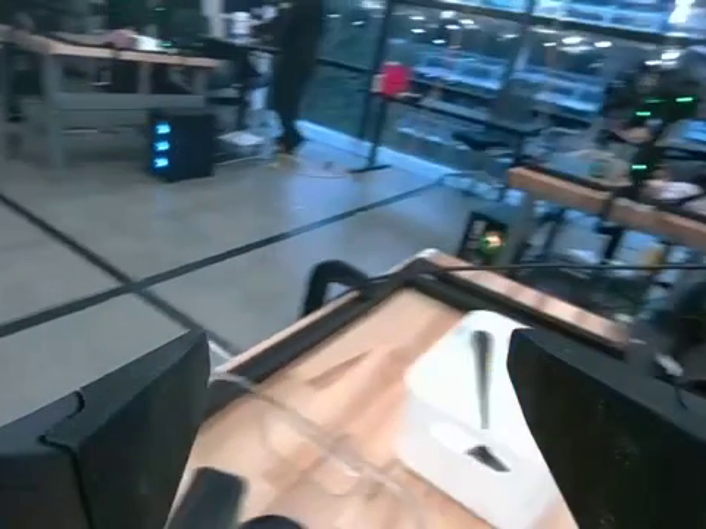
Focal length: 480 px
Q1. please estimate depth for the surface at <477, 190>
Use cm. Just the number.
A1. 461.3

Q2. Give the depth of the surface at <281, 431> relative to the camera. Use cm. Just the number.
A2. 41.6

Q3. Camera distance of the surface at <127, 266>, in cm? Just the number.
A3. 233.4

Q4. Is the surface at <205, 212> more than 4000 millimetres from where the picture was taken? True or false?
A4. false

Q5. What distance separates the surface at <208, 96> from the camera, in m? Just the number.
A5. 3.987

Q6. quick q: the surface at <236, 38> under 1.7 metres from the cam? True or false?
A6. false

